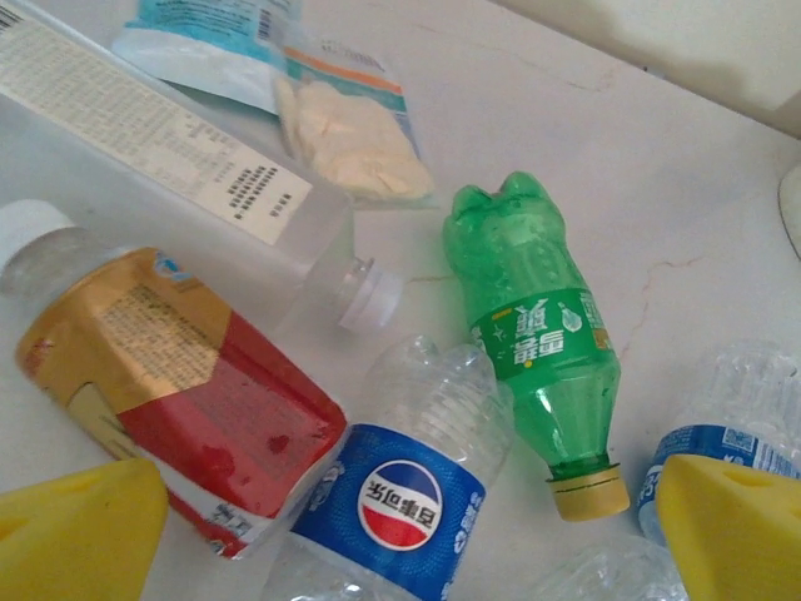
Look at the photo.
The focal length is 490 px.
Question: After swapping the positions of the white cap at x=26, y=219 and the green bottle at x=532, y=312 in an editor, which side of the white cap at x=26, y=219 is the green bottle at x=532, y=312 on, right or left?
Options: left | right
Answer: left

Question: If this photo were flipped horizontally, left to right, would the green bottle at x=532, y=312 be on the left or right side of the white cap at x=26, y=219?
Options: right | left
Answer: left

Question: Sorting the green bottle at x=532, y=312 and the white cap at x=26, y=219 by pixel row counted from the top, largest first, which ends up first in the list: the white cap at x=26, y=219 or the green bottle at x=532, y=312?
Options: the green bottle | the white cap
Answer: the green bottle

Question: If this photo were flipped upside down, would the green bottle at x=532, y=312 appear above the white cap at x=26, y=219?
Options: no | yes
Answer: yes

